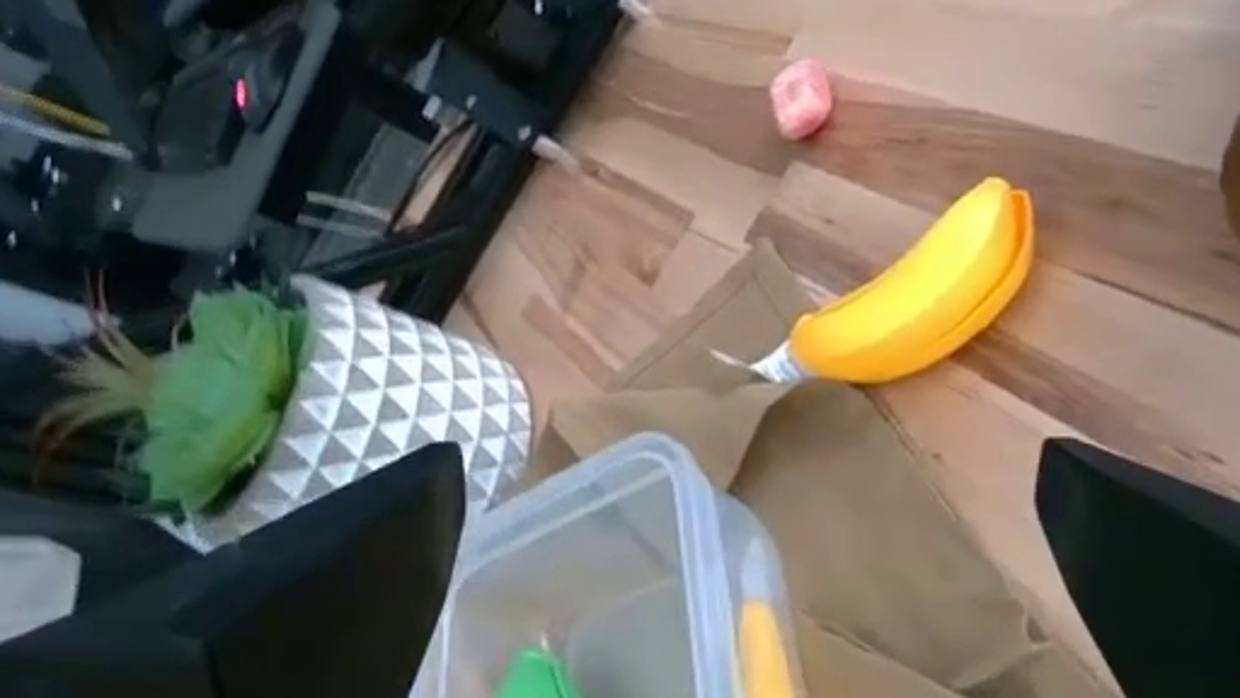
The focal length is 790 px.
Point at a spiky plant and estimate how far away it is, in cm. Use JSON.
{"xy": [199, 396], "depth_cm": 33.7}
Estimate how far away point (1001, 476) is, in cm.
24.6
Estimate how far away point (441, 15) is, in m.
0.47
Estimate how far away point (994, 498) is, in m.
0.25
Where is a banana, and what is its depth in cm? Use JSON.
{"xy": [904, 321], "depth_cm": 25.8}
